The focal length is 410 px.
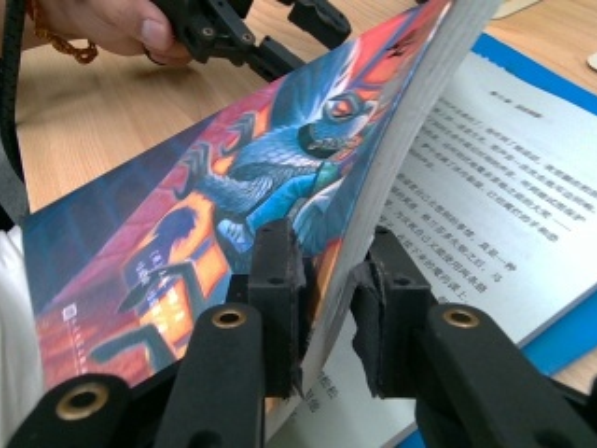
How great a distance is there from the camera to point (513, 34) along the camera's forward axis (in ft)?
0.97

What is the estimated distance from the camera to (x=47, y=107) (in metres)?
0.33

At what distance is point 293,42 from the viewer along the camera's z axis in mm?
334

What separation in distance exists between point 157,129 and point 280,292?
0.825 ft

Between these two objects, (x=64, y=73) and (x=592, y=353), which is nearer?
(x=592, y=353)

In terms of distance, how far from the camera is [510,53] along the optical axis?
232 millimetres

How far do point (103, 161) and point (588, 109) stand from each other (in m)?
0.29

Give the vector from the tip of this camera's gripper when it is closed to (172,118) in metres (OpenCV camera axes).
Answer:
(-0.099, -0.086, 0.184)

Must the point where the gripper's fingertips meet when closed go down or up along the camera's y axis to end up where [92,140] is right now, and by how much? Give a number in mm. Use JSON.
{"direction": "up", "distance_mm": 70}

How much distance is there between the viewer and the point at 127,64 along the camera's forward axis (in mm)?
354

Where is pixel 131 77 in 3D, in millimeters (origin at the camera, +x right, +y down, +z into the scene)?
(-142, -125, 340)

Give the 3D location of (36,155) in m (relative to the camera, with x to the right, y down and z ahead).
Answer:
(-0.196, -0.051, 0.296)

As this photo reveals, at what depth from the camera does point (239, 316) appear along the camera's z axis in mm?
71

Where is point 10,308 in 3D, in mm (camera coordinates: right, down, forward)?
(-188, 55, 256)

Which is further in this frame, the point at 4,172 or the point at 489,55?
the point at 4,172

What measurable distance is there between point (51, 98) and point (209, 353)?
1.206ft

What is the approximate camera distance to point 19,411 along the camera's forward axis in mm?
211

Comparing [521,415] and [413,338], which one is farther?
[413,338]

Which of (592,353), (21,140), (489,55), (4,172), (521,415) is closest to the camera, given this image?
(521,415)

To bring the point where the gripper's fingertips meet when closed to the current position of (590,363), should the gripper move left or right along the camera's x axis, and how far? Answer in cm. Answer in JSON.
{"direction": "right", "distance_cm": 10.8}

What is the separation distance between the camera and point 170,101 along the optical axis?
30.9 centimetres

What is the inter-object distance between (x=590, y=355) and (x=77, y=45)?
45.5cm

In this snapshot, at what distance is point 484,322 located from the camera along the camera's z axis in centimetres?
6.9

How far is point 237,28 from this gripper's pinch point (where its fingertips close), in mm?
168

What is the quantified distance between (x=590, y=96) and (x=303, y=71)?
0.465 feet

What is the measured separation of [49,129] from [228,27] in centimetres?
18.5

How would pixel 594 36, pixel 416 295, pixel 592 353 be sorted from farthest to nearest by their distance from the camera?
pixel 594 36
pixel 592 353
pixel 416 295
